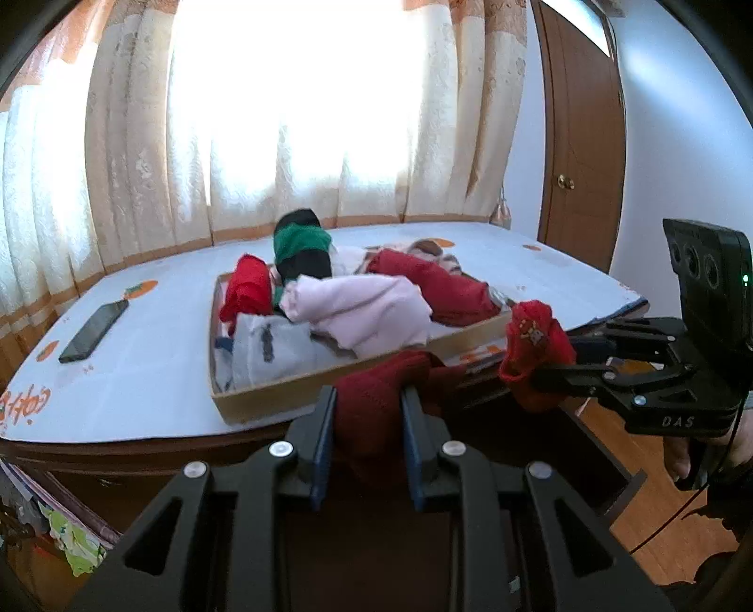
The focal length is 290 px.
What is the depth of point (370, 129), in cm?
59.1
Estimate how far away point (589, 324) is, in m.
0.319
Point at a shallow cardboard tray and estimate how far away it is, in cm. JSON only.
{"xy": [278, 396], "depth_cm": 20.2}
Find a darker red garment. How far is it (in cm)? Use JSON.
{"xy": [459, 300], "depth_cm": 29.4}
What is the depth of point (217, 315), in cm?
30.9
